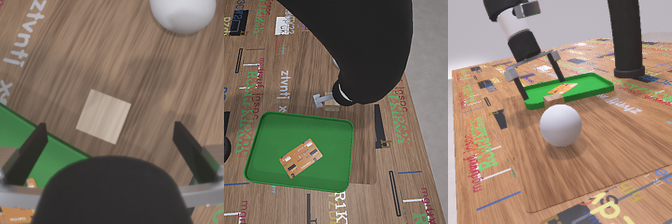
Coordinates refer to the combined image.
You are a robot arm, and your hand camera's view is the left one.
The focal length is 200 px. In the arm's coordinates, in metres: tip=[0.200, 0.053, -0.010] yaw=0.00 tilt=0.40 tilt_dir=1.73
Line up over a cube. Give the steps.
Cube: at (103, 116)
Where the gripper would land: (111, 131)
Gap right in the picture ≈ -0.007 m
Gap up in the picture ≈ 0.013 m
Picture right, in the arm's axes = (cos(yaw), sin(yaw)) = (cos(0.00), sin(0.00)) = (1.000, 0.000)
Picture up, in the arm's axes = (-sin(yaw), cos(yaw)) = (0.000, 1.000)
Move = gap right × picture right + gap up × picture up = -0.007 × (1.000, 0.000) + 0.013 × (0.000, 1.000) = (-0.007, 0.013) m
Target = tip + move = (0.200, 0.053) + (-0.007, 0.013) = (0.193, 0.066) m
Length of the move = √((-0.007)² + 0.013²) = 0.015 m
Lined up already (within 0.02 m)? 0.015 < 0.02, so yes
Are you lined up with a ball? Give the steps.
Ball: at (183, 14)
Where the gripper would land: (111, 131)
Gap right in the picture ≈ 0.065 m
Gap up in the picture ≈ 0.101 m
Picture right, in the arm's axes = (cos(yaw), sin(yaw)) = (cos(0.00), sin(0.00)) = (1.000, 0.000)
Picture up, in the arm's axes = (-sin(yaw), cos(yaw)) = (0.000, 1.000)
Move = gap right × picture right + gap up × picture up = 0.065 × (1.000, 0.000) + 0.101 × (0.000, 1.000) = (0.065, 0.101) m
Target = tip + move = (0.200, 0.053) + (0.065, 0.101) = (0.265, 0.154) m
Length of the move = √(0.065² + 0.101²) = 0.120 m
Lined up (within 0.02 m)? 0.120 ≥ 0.02, so no
